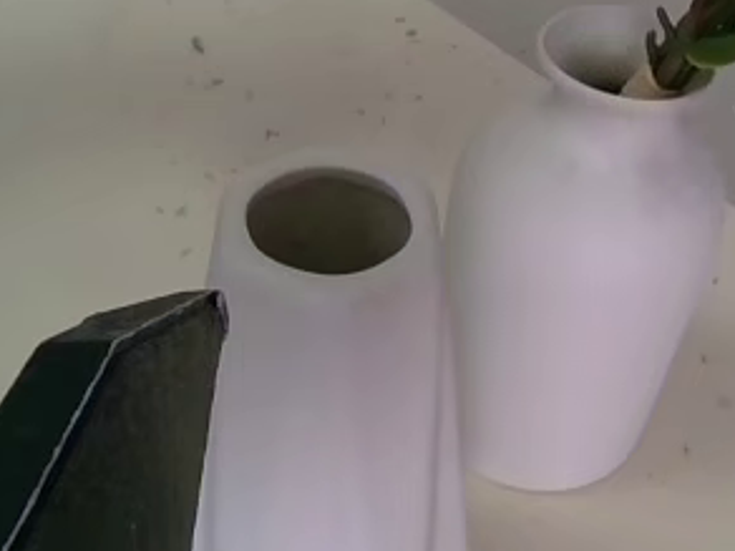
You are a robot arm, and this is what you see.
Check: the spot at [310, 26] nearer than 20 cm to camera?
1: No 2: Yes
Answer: 1
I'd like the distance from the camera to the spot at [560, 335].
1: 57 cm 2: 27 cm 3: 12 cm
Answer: 2
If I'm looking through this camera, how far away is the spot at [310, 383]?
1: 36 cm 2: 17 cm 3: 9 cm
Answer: 2
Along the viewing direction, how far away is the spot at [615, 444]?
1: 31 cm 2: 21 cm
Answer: 1
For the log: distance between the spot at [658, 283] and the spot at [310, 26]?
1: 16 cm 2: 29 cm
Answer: 2
